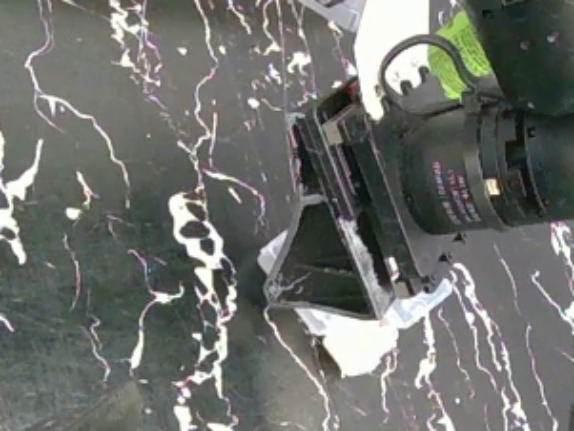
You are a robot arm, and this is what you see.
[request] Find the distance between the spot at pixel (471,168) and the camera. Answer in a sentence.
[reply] The depth is 11 inches.
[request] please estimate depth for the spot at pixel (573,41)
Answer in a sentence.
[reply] The depth is 9 inches.
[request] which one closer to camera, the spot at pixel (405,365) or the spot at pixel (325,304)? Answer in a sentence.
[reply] Pretty sure it's the spot at pixel (325,304).
